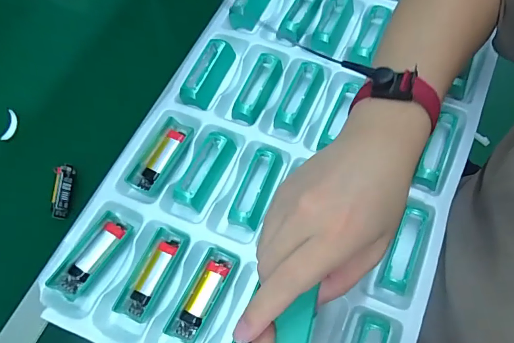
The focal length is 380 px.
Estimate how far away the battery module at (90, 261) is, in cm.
34.0
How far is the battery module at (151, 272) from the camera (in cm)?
33.7
